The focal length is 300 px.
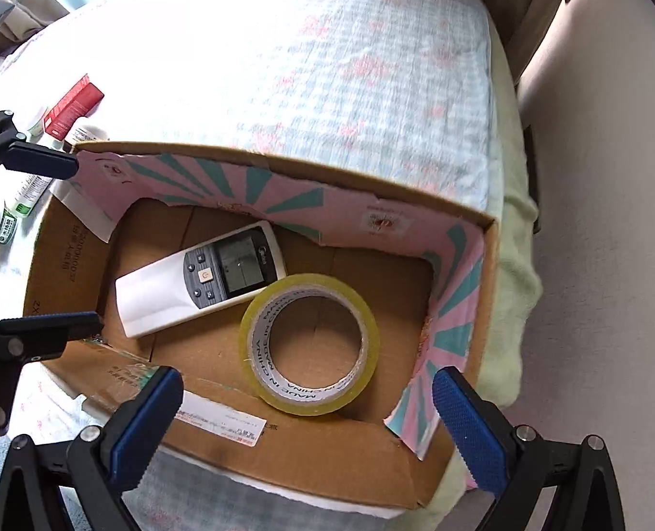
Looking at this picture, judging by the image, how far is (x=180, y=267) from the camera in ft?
0.731

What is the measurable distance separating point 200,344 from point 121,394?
0.297 feet

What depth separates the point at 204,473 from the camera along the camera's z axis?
203 millimetres

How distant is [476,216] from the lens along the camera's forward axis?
0.478 ft

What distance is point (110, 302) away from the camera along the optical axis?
0.765ft

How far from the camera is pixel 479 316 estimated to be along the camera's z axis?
5.34 inches

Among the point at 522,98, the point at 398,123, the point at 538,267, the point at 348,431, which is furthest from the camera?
the point at 522,98

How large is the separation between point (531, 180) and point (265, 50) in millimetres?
523

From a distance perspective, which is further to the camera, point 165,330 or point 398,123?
point 398,123

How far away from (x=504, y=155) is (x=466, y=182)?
82 millimetres

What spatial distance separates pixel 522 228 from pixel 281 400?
0.292 m

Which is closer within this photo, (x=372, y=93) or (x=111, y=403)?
(x=111, y=403)

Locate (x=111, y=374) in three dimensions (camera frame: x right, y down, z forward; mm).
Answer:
(-157, 78, 162)

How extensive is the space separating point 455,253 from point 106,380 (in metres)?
0.257

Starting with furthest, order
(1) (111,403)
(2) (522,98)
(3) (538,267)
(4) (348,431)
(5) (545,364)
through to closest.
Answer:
1. (2) (522,98)
2. (3) (538,267)
3. (5) (545,364)
4. (4) (348,431)
5. (1) (111,403)

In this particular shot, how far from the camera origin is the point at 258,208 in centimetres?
21.6

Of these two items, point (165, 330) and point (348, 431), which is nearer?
point (348, 431)

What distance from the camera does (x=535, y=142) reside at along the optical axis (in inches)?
18.07

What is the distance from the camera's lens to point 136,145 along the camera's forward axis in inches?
6.32

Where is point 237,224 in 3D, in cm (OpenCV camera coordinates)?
(-7.6, -3.6, 24.2)

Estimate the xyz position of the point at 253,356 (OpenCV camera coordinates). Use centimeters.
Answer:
(-5.0, 6.2, 19.0)

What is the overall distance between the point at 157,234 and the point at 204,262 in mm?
70

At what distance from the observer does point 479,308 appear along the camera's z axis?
0.451 ft
